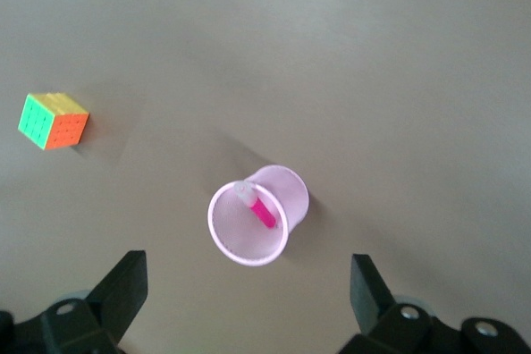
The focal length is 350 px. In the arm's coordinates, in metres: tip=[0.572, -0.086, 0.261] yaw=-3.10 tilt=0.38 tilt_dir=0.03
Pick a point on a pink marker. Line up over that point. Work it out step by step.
Pink marker: at (245, 190)
Going straight down, the gripper lands at: (344, 177)
Offset right in the picture ≈ -0.081 m
Offset up in the picture ≈ 0.000 m
Picture right, in the arm's axes = (cos(yaw), sin(yaw)) = (cos(-3.10), sin(-3.10)) = (-0.999, -0.042)
Picture up, in the arm's axes = (-sin(yaw), cos(yaw)) = (0.042, -0.999)
Move = offset right × picture right + offset up × picture up = -0.081 × (-0.999, -0.042) + 0.000 × (0.042, -0.999) = (0.081, 0.003) m
Target = tip + move = (0.572, -0.086) + (0.081, 0.003) = (0.653, -0.083) m
Length of the move = √(0.081² + 0.003²) = 0.081 m
Lined up to begin with (within 0.02 m)? 0.081 ≥ 0.02, so no
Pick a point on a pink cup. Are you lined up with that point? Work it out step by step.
Pink cup: at (245, 240)
Going straight down, the gripper lands at: (344, 177)
Offset right in the picture ≈ -0.102 m
Offset up in the picture ≈ -0.067 m
Picture right, in the arm's axes = (cos(yaw), sin(yaw)) = (cos(-3.10), sin(-3.10)) = (-0.999, -0.042)
Picture up, in the arm's axes = (-sin(yaw), cos(yaw)) = (0.042, -0.999)
Move = offset right × picture right + offset up × picture up = -0.102 × (-0.999, -0.042) + (-0.067) × (0.042, -0.999) = (0.099, 0.071) m
Target = tip + move = (0.572, -0.086) + (0.099, 0.071) = (0.671, -0.015) m
Length of the move = √(0.099² + 0.071²) = 0.122 m
Lined up (within 0.02 m)? 0.122 ≥ 0.02, so no
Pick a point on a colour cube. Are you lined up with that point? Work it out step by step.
Colour cube: at (52, 121)
Going straight down, the gripper lands at: (344, 177)
Offset right in the picture ≈ -0.393 m
Offset up in the picture ≈ 0.073 m
Picture right, in the arm's axes = (cos(yaw), sin(yaw)) = (cos(-3.10), sin(-3.10)) = (-0.999, -0.042)
Picture up, in the arm's axes = (-sin(yaw), cos(yaw)) = (0.042, -0.999)
Move = offset right × picture right + offset up × picture up = -0.393 × (-0.999, -0.042) + 0.073 × (0.042, -0.999) = (0.396, -0.056) m
Target = tip + move = (0.572, -0.086) + (0.396, -0.056) = (0.968, -0.142) m
Length of the move = √(0.396² + (-0.056)²) = 0.400 m
Lined up (within 0.02 m)? 0.400 ≥ 0.02, so no
